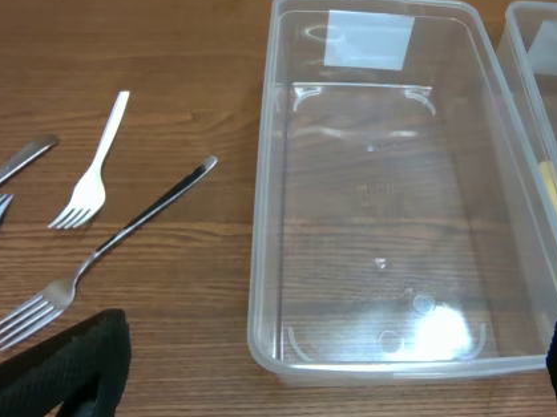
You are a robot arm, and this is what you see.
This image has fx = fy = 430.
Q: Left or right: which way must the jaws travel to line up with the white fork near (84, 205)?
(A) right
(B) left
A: (B)
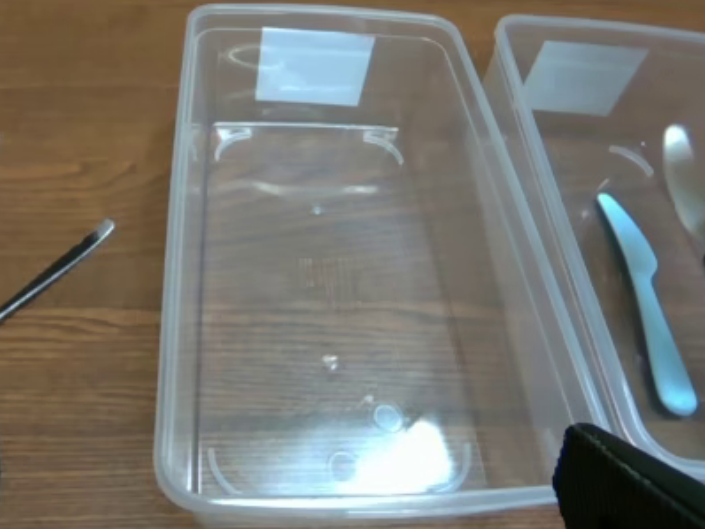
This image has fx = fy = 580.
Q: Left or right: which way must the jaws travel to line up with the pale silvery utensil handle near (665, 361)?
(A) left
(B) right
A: (B)
